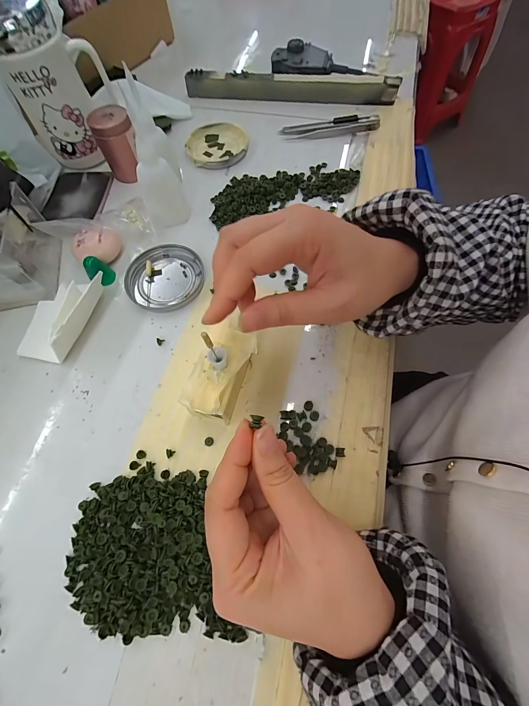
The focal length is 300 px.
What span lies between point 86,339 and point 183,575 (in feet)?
0.721

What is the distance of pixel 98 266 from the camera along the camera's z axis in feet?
0.986

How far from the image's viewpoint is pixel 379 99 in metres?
0.419

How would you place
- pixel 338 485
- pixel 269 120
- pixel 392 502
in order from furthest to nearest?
pixel 269 120 → pixel 392 502 → pixel 338 485

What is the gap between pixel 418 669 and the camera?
12.4 centimetres

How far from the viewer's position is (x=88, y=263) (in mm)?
294

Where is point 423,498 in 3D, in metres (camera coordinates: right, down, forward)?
(0.145, 0.133, 0.276)

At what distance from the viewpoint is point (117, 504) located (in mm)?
221

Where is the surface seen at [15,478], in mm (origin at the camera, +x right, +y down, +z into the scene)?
(-200, 100, 240)

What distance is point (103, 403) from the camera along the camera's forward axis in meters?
0.263

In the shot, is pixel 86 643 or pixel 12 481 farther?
pixel 12 481

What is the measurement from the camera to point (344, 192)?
35.3 cm

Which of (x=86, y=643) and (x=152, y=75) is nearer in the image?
(x=86, y=643)

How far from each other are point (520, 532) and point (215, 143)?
0.494m

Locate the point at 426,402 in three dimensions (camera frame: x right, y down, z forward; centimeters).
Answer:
(18.3, 5.6, 34.1)

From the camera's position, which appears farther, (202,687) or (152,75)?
(152,75)

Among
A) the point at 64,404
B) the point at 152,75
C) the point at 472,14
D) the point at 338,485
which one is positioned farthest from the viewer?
the point at 472,14

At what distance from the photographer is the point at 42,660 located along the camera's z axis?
19.3 cm

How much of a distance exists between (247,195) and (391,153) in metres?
0.195

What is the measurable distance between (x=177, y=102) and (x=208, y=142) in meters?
0.093

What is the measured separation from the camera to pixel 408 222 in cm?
19.8

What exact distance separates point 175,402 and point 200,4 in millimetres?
973

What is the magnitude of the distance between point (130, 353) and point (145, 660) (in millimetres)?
221
